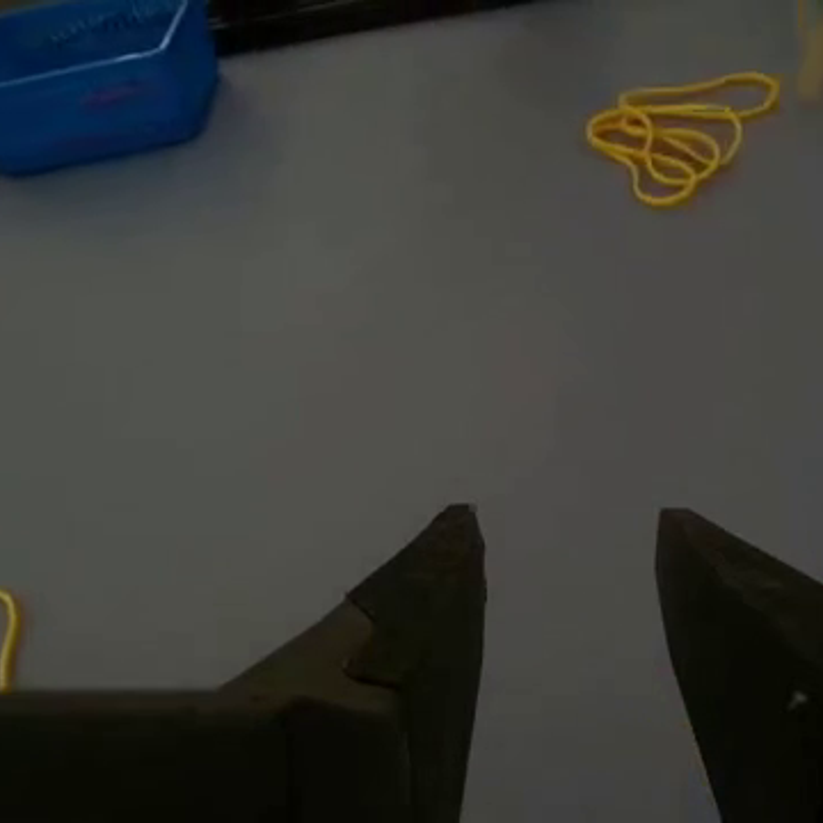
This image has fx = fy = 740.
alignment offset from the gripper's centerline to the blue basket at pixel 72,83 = left by 25 centimeters, up by 9 centimeters
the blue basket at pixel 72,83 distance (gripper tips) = 43 centimeters
